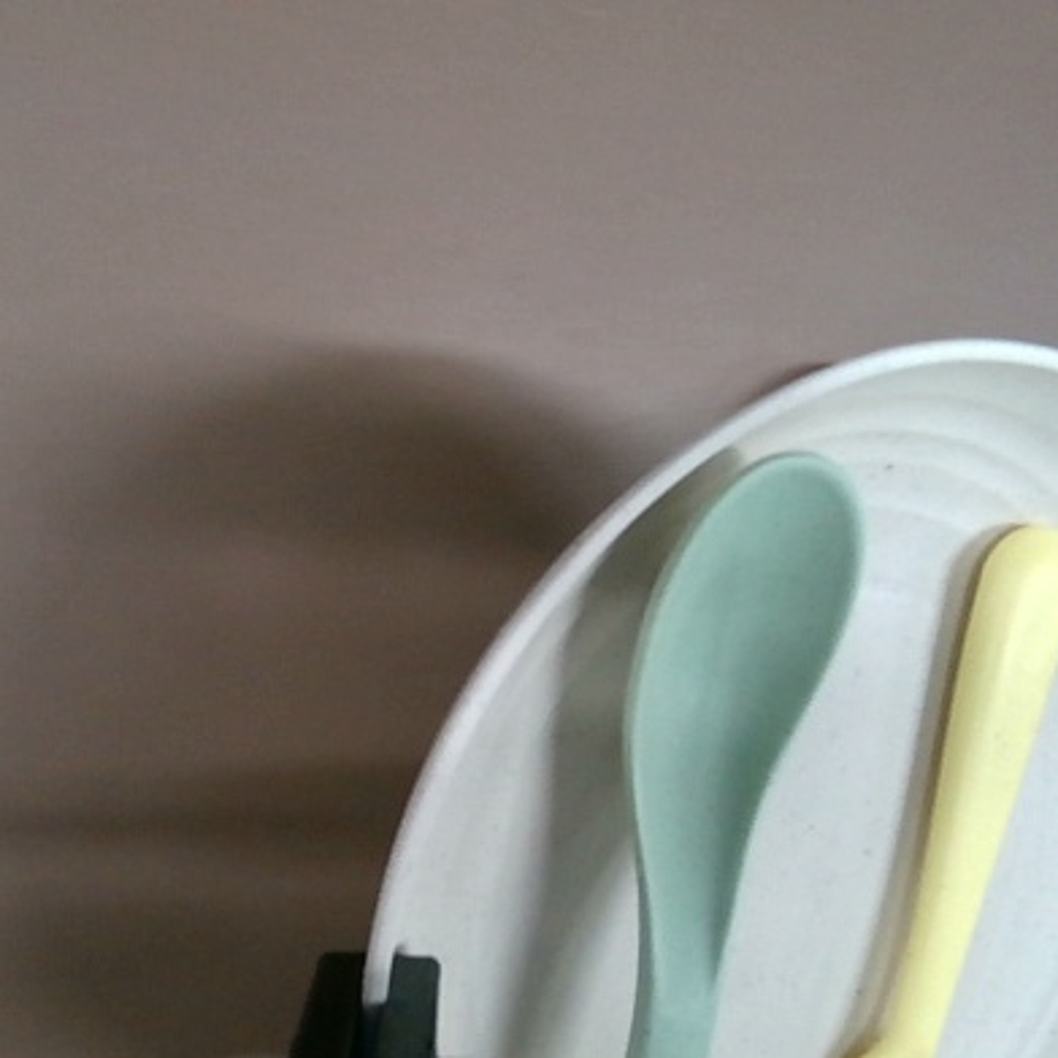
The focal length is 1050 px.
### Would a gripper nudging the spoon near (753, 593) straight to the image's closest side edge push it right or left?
right

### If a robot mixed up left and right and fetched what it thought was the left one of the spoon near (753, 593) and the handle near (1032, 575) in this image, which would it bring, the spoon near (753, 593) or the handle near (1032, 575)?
the handle

